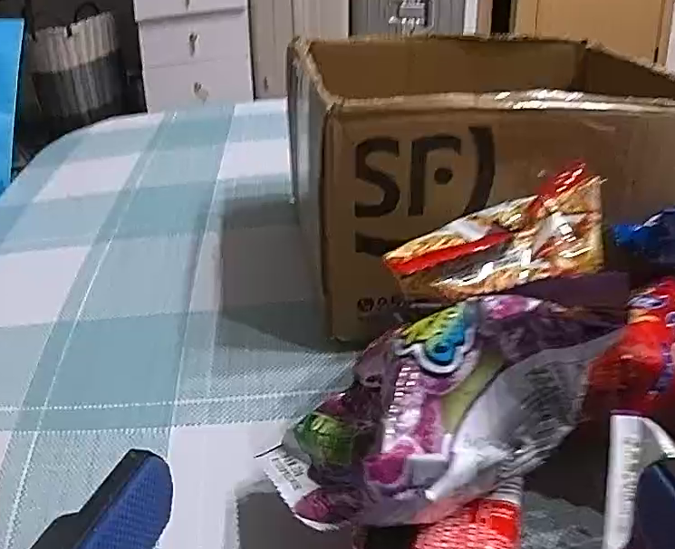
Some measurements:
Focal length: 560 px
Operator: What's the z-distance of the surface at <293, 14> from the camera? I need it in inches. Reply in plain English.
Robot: Roughly 77.1 inches from the viewpoint.
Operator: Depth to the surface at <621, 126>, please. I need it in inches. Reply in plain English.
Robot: 9.9 inches, roughly.
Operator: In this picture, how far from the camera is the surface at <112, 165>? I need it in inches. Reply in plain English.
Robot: Approximately 20.7 inches.
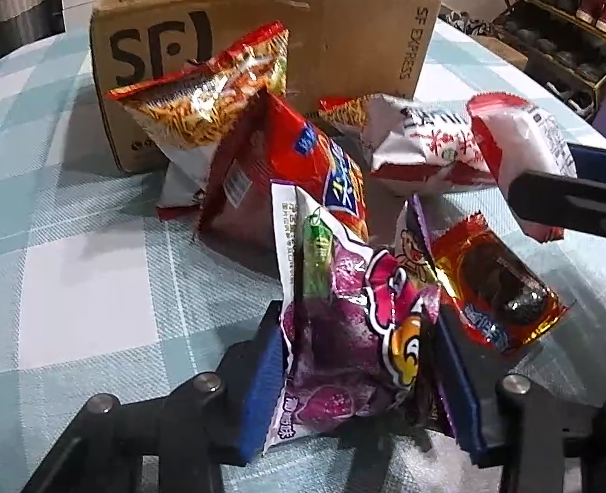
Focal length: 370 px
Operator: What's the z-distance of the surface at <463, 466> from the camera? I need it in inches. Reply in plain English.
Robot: Roughly 5.8 inches from the viewpoint.
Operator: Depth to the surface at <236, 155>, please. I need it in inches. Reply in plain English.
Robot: 7.3 inches, roughly.
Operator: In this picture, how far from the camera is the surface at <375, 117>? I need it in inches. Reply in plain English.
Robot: Approximately 8.3 inches.
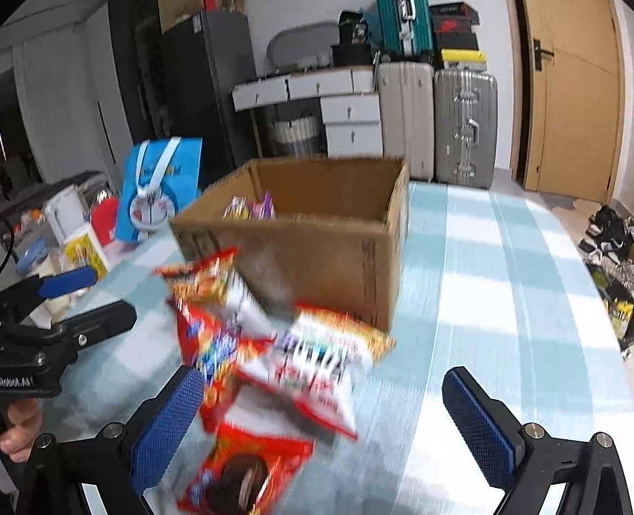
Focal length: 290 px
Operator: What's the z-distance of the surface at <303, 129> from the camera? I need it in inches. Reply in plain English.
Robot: Roughly 83.2 inches from the viewpoint.
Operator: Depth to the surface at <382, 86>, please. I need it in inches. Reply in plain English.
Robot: 67.9 inches, roughly.
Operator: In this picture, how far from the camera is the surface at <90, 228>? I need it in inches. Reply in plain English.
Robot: Approximately 23.4 inches.
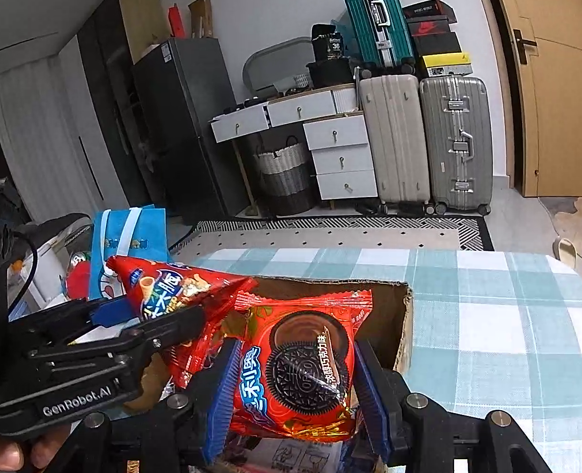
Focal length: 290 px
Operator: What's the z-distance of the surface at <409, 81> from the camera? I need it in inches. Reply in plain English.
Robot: Roughly 60.5 inches from the viewpoint.
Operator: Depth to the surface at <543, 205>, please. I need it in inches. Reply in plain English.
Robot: 59.5 inches, roughly.
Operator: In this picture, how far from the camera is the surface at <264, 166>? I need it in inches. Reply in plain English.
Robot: Approximately 86.3 inches.
